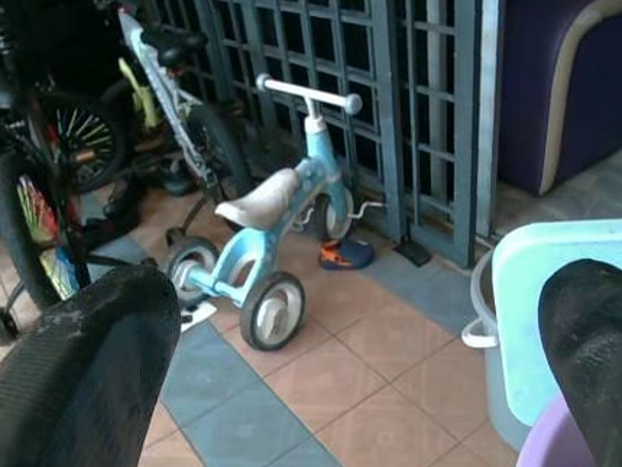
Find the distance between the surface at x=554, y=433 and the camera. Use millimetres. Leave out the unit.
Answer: 339
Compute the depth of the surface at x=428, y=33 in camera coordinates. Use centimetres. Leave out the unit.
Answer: 119.4
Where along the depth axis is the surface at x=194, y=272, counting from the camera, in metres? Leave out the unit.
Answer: 1.333
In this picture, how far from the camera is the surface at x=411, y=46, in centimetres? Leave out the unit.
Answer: 121.1
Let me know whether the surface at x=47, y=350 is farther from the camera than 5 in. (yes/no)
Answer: no
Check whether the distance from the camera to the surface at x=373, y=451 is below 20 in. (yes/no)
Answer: no
